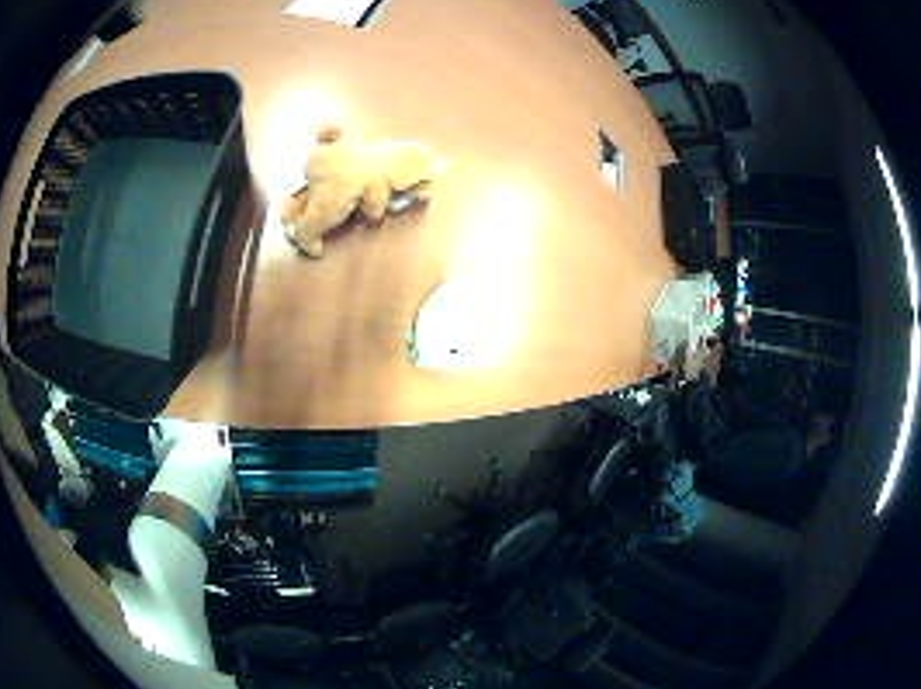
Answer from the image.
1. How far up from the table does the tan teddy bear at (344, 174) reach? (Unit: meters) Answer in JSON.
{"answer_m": 0.089}
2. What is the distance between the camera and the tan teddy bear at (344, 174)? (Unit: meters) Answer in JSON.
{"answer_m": 0.218}
